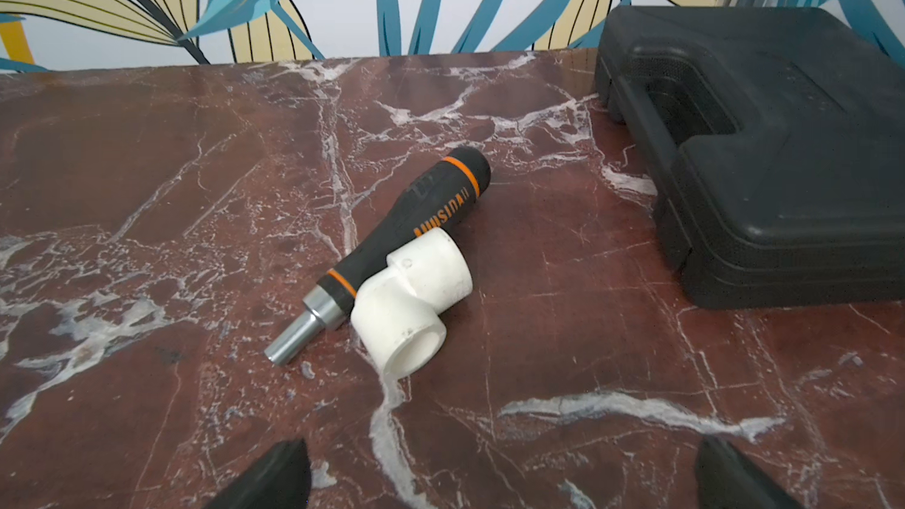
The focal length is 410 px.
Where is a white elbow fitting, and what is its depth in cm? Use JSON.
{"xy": [422, 281], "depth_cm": 19.5}
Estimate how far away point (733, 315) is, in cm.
22.4
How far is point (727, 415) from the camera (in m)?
0.19
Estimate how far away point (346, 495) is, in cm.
16.7
